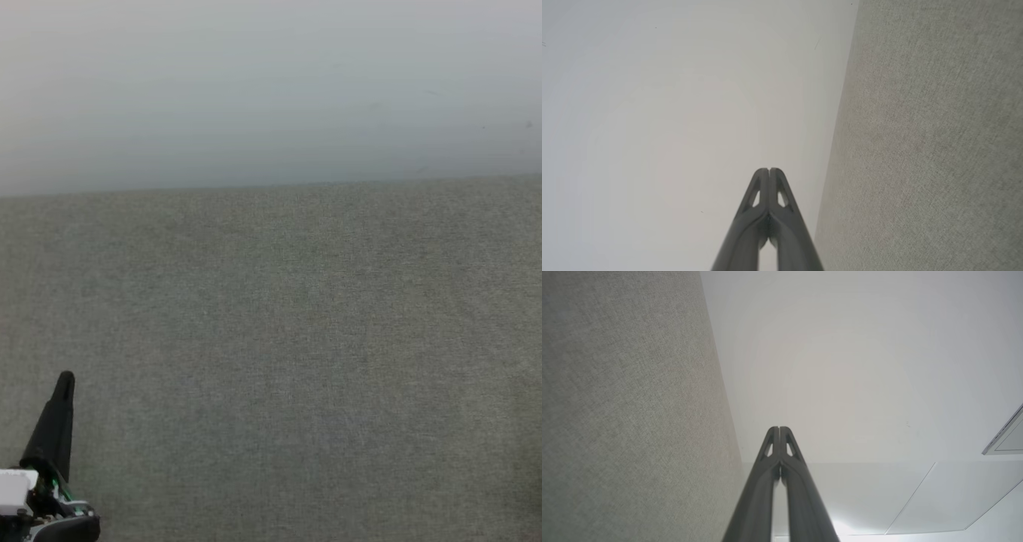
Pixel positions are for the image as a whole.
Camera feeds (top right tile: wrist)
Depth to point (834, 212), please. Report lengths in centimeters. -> 39.2 centimeters.
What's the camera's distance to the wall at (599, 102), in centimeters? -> 52.1 centimeters.
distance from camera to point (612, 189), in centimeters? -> 63.1 centimeters.
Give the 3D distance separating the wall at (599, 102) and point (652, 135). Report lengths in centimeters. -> 13.4 centimeters.
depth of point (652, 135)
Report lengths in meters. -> 0.578 meters.
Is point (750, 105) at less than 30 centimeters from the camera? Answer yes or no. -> No.
